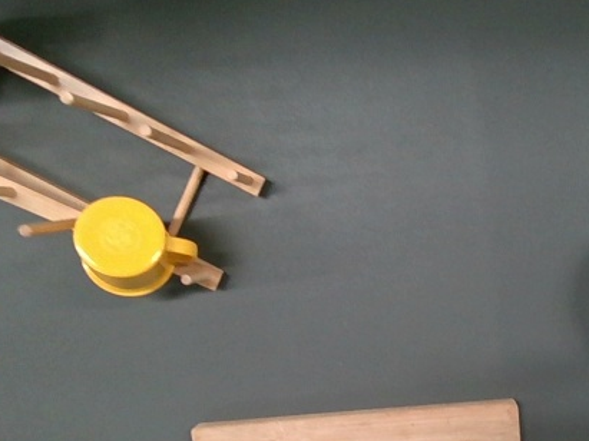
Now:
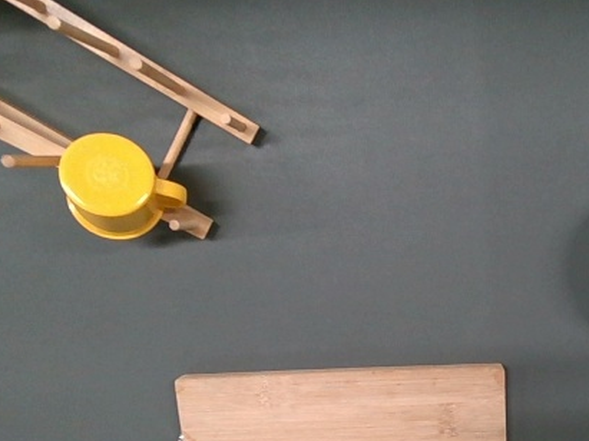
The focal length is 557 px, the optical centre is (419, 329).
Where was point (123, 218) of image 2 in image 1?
[137, 277]
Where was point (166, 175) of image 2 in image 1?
[177, 230]
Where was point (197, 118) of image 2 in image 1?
[204, 173]
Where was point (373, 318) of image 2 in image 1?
[384, 360]
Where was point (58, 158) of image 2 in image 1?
[72, 221]
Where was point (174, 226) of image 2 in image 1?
[186, 281]
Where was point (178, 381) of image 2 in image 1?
[194, 430]
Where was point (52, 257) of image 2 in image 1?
[68, 313]
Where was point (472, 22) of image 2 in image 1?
[468, 67]
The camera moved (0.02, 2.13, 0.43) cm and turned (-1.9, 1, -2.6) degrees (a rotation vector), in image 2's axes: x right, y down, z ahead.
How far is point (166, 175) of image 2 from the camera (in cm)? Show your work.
In image 1: (177, 230)
Lens distortion: small
Corrected for the turn = (177, 230) rotated by (1.9, -1, 2.6) degrees = (169, 199)
Shift in y = 199 - 175 = 24 px
Pixels from centre = 199 - 329 = -130 px
Depth = (focal length * move down - pixels from centre * move ahead) / shift = (557 * 2.13 - (-130) * 0.43) / 24 = (1186.41 - (-55.9)) / 24 = 1242.31 / 24 = 51.8 cm
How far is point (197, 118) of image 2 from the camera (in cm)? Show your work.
In image 1: (204, 173)
Lens distortion: small
Corrected for the turn = (204, 173) rotated by (1.9, -1, 2.6) degrees = (198, 142)
Shift in y = 142 - 118 = 24 px
Pixels from centre = 142 - 329 = -187 px
Depth = (focal length * move down - pixels from centre * move ahead) / shift = (557 * 2.13 - (-187) * 0.43) / 24 = (1186.41 - (-80.41)) / 24 = 1266.82 / 24 = 52.8 cm
